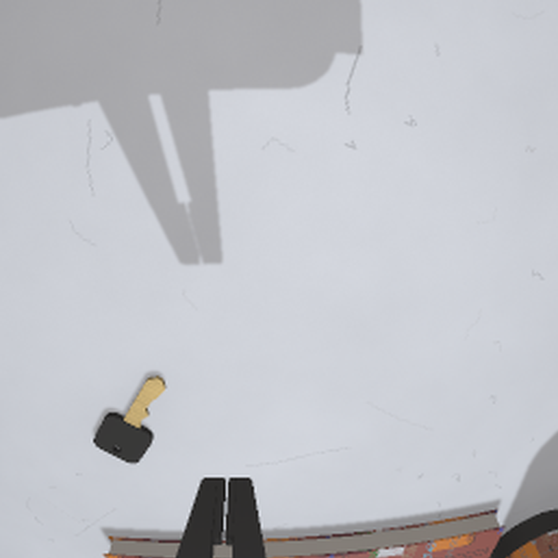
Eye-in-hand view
Compared with the surface at (506,209), is the key @ (129,428) farther from the camera? Return JSON. -> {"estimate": true}
depth of the surface at (66,339)
Report lengths in inches. Round it. Return JSON. -> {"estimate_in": 6}
Which object has the greater depth, the surface at (1,53) or the surface at (159,363)? Return JSON. -> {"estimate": "surface at (159,363)"}
